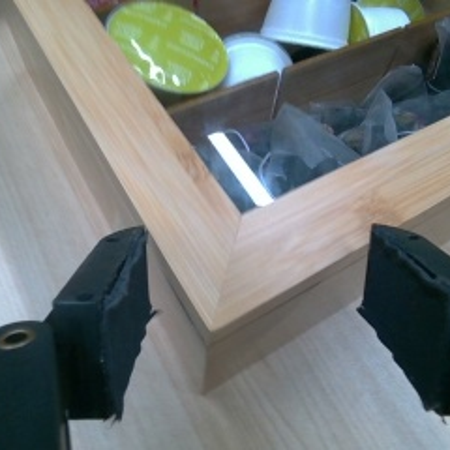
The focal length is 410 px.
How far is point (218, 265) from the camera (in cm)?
10.6
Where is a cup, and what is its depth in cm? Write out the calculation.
Pixel: (304, 23)
Endpoints: (263, 25), (347, 25)
Span in the image = 347 − 263 = 84 px
Real span ≈ 4.2 cm
Distance = focal length × real span / span in the image = 410 × 4.2 / 84 = 20.5 cm
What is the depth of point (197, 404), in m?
0.16
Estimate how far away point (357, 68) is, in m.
0.18
